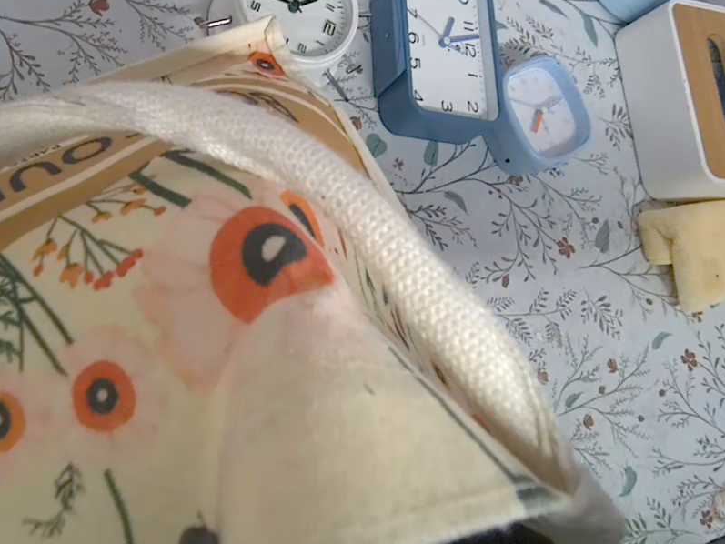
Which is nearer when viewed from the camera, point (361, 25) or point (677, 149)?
point (361, 25)

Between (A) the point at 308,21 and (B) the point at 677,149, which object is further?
(B) the point at 677,149

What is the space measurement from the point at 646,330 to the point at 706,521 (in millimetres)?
158

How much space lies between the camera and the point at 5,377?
0.136m

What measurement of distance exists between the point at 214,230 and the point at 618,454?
20.54 inches

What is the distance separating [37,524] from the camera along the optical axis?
0.416 ft

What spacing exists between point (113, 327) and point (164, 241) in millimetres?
24

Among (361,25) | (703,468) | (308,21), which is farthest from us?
(703,468)

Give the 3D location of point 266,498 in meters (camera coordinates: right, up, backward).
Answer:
(-0.016, -0.032, -0.095)

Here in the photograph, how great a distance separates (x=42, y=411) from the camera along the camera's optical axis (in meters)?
0.135

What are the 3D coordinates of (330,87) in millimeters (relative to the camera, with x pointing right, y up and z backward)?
(-29, 141, -488)

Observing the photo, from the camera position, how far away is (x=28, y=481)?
0.425 ft

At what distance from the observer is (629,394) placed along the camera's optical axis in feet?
1.983

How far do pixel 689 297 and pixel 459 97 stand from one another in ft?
0.974

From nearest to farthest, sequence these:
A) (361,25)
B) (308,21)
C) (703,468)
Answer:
1. (308,21)
2. (361,25)
3. (703,468)

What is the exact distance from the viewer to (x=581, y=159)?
0.621 m

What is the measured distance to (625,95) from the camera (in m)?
0.668

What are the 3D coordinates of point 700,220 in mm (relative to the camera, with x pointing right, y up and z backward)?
(308, 51, -655)

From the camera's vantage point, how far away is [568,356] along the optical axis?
1.891 feet

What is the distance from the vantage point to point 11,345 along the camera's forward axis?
0.456 ft

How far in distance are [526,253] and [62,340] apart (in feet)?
1.566

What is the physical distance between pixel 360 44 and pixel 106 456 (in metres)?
0.441
